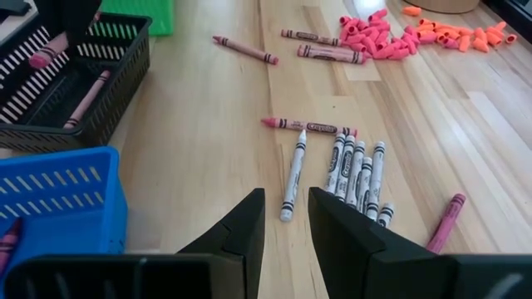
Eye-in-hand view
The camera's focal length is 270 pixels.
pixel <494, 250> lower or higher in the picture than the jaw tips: lower
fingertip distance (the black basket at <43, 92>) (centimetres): 28.6
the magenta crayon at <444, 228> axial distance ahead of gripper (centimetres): 7.5
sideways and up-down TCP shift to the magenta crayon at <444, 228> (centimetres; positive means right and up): 12.7, -7.2
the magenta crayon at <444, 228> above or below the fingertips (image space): below
